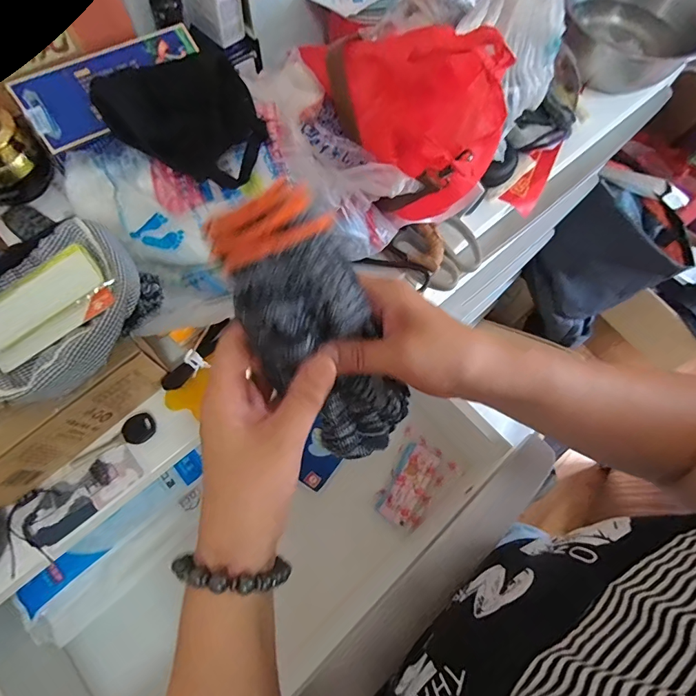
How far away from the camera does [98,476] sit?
1.178 feet

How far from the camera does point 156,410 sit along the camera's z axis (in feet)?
1.255

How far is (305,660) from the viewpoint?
0.455m

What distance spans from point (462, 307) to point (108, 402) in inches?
33.59

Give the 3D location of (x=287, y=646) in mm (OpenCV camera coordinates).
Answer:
(-68, 332, 454)

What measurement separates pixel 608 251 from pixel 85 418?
1101mm

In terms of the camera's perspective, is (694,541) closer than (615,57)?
Yes

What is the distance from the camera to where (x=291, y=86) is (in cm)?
37.3

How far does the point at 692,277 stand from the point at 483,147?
1.326 meters

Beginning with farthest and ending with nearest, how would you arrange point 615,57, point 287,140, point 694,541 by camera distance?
point 615,57 → point 287,140 → point 694,541

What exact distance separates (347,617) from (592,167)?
828 millimetres

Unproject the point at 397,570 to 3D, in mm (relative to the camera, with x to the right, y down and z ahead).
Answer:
(67, 304, 558)

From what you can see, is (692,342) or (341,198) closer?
(341,198)

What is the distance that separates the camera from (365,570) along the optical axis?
1.792 feet

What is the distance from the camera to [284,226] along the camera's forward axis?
0.198m

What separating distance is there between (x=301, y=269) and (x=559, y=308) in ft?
3.536

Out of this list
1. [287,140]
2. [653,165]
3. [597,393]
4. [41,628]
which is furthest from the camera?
[653,165]

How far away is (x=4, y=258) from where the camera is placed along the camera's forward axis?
0.284 meters

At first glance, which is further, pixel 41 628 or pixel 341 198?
pixel 41 628

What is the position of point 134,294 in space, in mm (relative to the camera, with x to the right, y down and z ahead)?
(-156, -39, 298)

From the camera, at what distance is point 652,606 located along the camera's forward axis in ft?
0.686

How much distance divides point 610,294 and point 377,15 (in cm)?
90.3

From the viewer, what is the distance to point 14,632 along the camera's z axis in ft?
1.260
